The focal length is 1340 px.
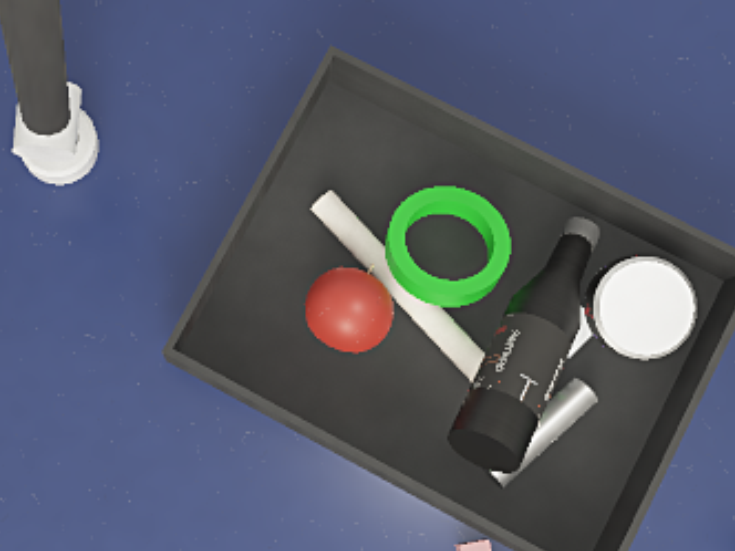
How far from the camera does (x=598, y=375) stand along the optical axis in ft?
3.92

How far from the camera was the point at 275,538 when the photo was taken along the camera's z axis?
1.15 m

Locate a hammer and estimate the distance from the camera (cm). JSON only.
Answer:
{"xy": [448, 330], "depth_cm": 116.4}

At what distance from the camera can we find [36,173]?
1156 millimetres

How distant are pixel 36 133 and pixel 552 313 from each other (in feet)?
1.46

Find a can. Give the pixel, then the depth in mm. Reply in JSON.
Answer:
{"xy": [640, 306], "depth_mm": 1145}

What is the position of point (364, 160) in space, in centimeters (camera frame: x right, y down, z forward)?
(-0.4, -10.3, 120.9)

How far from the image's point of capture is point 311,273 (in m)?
1.19

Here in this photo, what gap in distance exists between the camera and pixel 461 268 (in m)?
1.20

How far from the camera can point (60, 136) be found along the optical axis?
42.36 inches

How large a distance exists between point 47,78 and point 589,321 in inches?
19.87

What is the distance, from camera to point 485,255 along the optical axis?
3.952 feet

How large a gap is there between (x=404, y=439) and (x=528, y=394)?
0.14 meters

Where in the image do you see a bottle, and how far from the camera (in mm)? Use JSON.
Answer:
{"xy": [525, 357], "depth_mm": 1090}

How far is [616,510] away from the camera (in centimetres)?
116.7

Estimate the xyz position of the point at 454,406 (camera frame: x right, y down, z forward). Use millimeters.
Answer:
(74, 112, 1180)
